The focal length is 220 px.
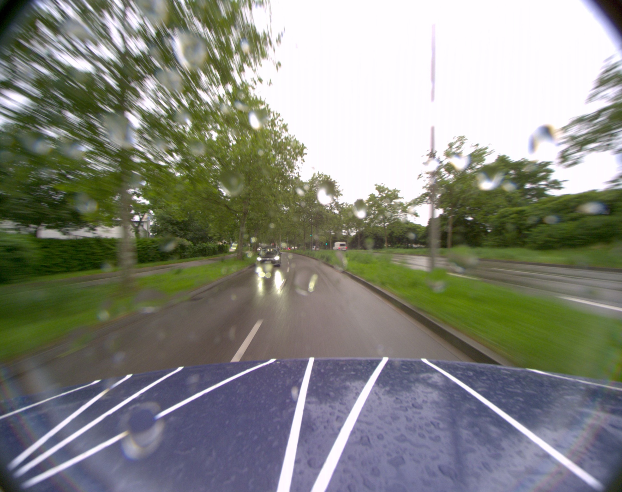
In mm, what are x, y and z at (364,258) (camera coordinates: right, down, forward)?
(3287, 625, 13765)

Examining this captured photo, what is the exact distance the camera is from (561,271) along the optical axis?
1076cm

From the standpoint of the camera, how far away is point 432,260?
6.19 m

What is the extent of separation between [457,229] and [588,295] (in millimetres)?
28939

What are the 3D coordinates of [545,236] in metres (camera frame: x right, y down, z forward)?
(21.36, -1.11, 19.98)

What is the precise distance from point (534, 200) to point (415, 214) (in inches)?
567

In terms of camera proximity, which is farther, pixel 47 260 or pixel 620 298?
pixel 47 260

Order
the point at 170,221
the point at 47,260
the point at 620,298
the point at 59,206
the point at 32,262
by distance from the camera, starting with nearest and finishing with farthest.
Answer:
the point at 620,298 → the point at 32,262 → the point at 47,260 → the point at 59,206 → the point at 170,221

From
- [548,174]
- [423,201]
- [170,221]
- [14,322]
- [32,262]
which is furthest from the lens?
[170,221]

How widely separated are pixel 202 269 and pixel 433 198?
14255 mm

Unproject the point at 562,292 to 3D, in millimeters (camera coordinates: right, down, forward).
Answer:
(7579, 1344, 6605)

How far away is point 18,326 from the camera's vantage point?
443cm

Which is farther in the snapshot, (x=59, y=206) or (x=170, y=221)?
(x=170, y=221)

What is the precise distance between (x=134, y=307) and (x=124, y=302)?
2.59 ft

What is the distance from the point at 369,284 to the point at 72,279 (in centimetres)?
1501

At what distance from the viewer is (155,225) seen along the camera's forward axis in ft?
112

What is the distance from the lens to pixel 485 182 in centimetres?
1880

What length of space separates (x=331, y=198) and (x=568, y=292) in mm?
28481

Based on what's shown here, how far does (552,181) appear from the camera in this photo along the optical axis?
28.3 metres

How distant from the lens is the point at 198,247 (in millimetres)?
33258

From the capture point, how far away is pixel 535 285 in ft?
25.2

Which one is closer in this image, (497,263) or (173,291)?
(173,291)

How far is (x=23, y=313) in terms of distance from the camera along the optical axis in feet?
14.6
